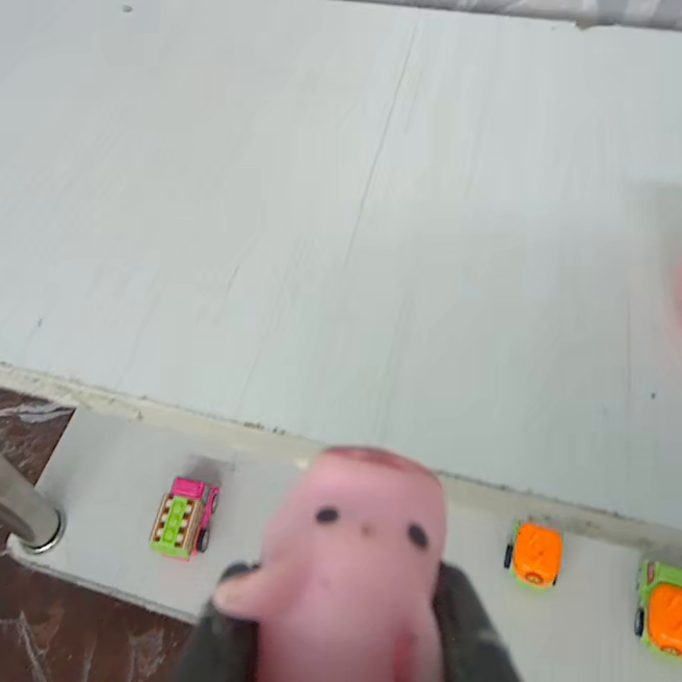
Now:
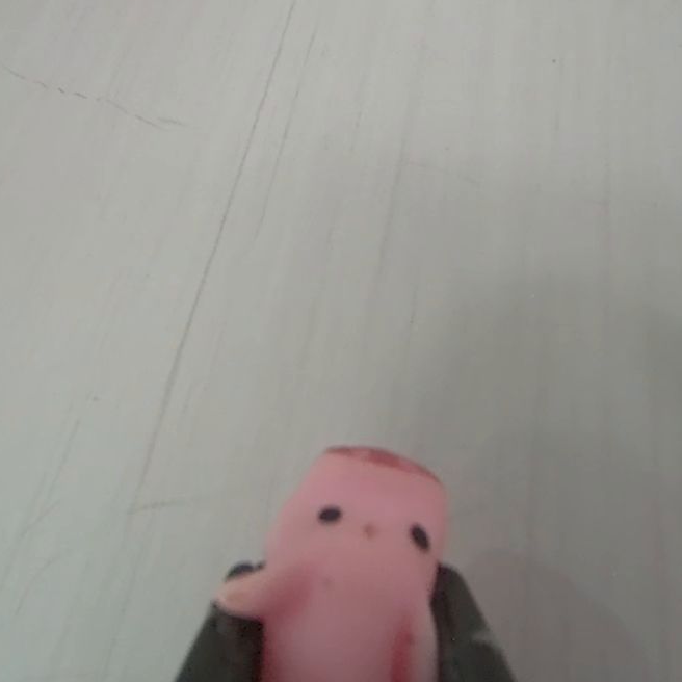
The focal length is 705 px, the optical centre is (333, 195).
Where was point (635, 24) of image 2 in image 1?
[620, 48]
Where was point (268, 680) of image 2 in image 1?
on the gripper
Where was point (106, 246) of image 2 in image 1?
[316, 149]
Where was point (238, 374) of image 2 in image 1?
[398, 206]
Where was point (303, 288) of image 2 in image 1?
[430, 169]
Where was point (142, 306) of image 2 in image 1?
[341, 176]
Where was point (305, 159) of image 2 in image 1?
[426, 111]
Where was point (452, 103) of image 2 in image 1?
[511, 85]
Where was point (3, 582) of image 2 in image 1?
[282, 288]
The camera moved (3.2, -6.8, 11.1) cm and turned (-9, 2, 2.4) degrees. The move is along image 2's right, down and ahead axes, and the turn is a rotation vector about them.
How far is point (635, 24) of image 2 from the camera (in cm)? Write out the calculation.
Match in image 1: (620, 48)
Lens distortion: small, but non-square pixels can throw off triangulation
Depth ≈ 17.3 cm
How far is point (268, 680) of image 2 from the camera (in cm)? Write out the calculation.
Match in image 1: it moves with the camera, so can't triangulate
Depth ≈ 7.8 cm
